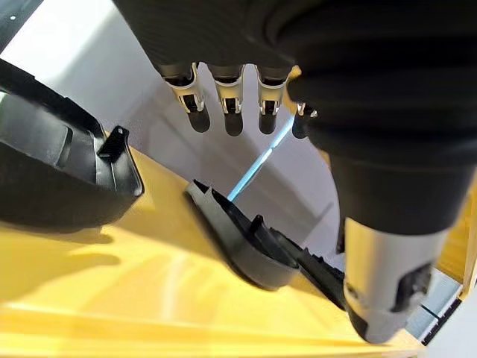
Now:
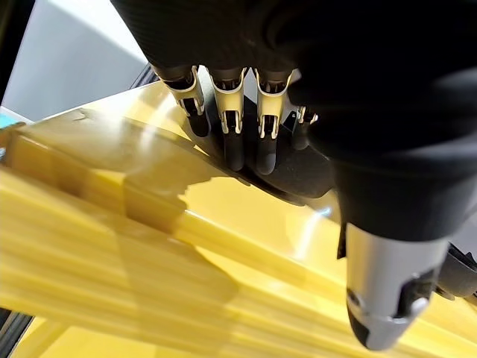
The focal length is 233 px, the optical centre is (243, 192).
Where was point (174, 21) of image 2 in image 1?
on the gripper
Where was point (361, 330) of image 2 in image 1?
on the gripper
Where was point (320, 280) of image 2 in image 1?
[20, 338]
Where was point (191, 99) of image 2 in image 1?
on the gripper
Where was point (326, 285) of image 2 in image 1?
[32, 342]
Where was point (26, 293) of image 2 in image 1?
out of view
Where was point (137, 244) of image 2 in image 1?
out of view
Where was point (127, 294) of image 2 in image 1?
out of view
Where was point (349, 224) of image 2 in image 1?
on the gripper
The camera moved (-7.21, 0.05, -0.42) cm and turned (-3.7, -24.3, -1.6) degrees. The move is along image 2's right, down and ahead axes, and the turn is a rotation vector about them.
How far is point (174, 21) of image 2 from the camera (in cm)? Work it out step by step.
In image 1: it moves with the camera, so can't triangulate
Depth by eye ~ 6.6 cm
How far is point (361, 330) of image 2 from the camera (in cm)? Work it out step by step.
In image 1: it moves with the camera, so can't triangulate
Depth by eye ~ 8.1 cm
